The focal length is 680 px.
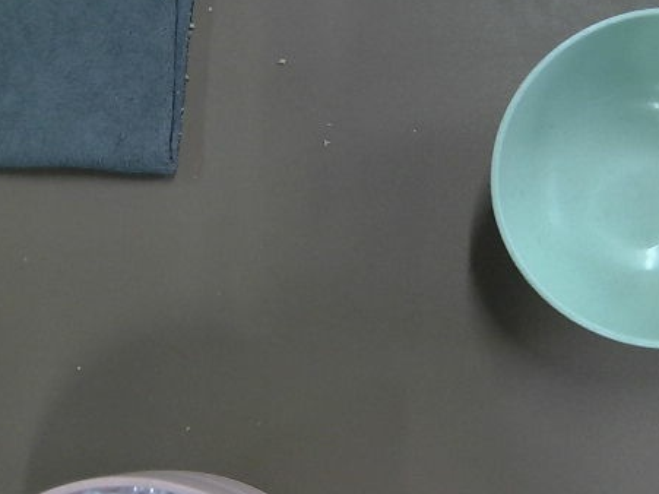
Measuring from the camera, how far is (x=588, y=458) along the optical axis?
31.5 cm

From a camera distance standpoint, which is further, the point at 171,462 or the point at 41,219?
the point at 41,219

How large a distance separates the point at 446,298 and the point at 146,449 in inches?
7.00

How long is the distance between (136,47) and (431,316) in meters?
0.21

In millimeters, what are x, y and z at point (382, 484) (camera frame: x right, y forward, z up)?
(26, 337, -118)

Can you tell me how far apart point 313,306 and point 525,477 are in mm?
132

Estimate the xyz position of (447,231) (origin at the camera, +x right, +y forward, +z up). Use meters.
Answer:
(0.059, 0.334, 0.008)

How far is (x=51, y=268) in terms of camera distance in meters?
0.38

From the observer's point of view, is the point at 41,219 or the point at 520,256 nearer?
the point at 520,256

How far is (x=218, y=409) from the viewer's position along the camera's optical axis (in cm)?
35.8

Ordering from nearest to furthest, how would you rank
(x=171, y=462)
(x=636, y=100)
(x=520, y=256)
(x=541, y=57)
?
(x=520, y=256), (x=636, y=100), (x=541, y=57), (x=171, y=462)

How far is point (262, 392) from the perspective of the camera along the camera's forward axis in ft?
1.16

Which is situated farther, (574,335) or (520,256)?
(574,335)

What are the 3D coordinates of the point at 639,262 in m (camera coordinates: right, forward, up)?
(0.144, 0.306, -0.007)

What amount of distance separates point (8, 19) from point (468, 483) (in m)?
0.35

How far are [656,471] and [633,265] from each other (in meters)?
0.10

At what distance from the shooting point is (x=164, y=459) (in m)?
0.36

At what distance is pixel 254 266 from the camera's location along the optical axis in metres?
0.36

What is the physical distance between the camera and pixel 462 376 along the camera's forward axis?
330 mm

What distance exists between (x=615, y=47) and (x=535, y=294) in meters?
0.12

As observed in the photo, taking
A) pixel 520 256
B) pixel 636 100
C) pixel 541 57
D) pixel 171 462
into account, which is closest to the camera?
pixel 520 256

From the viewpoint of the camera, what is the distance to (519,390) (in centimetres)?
32.4

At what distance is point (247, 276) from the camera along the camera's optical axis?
0.36m
